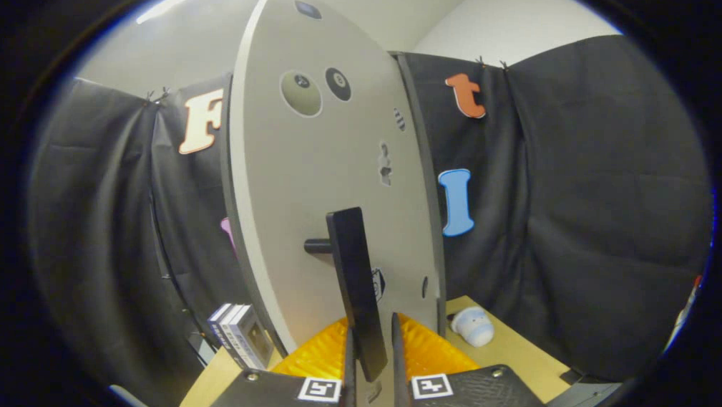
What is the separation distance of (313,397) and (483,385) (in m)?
0.060

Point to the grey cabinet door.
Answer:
(313, 173)

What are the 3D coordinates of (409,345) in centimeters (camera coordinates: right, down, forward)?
(2.3, 8.0, 9.5)

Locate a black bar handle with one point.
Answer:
[353,272]

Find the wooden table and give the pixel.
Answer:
[520, 359]

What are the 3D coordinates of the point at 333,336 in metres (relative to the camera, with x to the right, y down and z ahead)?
(-0.016, 0.080, 0.105)

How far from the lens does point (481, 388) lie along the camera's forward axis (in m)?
0.047

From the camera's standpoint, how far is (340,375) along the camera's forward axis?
7.1cm

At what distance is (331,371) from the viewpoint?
2.90 inches

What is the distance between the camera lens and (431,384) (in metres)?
0.055

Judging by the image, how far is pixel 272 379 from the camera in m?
0.059

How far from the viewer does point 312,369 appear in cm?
7.4

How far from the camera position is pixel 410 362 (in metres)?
0.079

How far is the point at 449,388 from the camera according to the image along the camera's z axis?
0.052 meters

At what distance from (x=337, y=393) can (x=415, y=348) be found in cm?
5.1

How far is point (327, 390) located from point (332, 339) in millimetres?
47
